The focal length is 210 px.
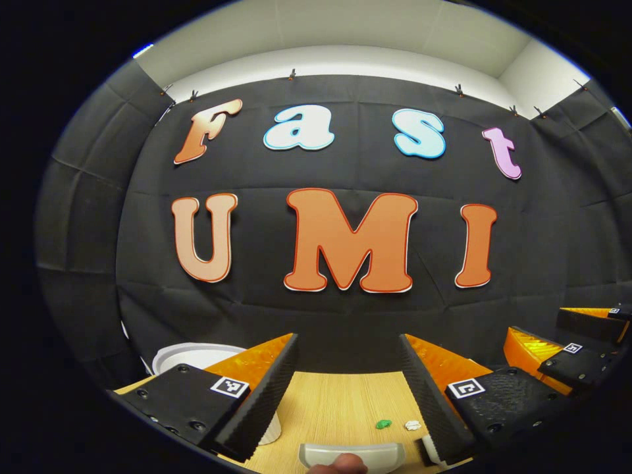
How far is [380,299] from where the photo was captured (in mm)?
587

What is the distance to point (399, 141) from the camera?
23.49 inches

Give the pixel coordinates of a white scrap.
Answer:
[413,425]

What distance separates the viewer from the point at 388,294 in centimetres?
58.5

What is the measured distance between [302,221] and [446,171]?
521 millimetres

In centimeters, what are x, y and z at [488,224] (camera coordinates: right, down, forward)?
(60.5, -5.4, 56.3)

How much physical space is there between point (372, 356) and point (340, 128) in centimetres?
89.3

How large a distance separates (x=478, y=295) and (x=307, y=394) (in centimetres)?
72.1

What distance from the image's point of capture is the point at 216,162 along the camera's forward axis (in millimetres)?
658

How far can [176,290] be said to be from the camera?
2.123ft

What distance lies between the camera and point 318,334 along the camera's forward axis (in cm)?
60.8

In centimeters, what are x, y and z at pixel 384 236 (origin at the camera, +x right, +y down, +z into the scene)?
(19.6, -0.1, 58.0)

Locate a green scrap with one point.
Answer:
[384, 424]

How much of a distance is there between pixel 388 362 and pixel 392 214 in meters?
0.593

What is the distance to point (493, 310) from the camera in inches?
21.87

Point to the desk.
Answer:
(342,405)

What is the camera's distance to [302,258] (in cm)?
59.8
